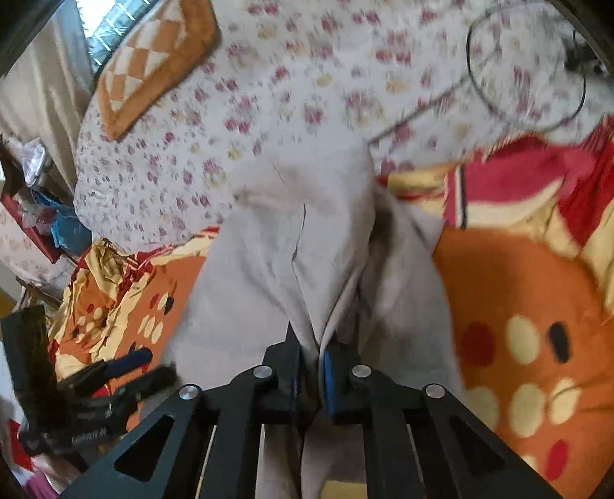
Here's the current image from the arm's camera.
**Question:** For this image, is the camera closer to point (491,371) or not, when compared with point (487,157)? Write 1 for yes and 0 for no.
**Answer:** 1

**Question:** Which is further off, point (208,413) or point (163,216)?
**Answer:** point (163,216)

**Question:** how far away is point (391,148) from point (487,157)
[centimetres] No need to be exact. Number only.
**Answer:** 13

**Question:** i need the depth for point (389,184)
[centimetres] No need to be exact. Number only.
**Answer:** 29

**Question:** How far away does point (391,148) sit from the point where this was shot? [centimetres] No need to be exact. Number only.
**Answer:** 29

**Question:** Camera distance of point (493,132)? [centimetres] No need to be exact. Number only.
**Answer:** 22

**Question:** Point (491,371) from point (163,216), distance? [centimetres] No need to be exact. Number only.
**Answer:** 59

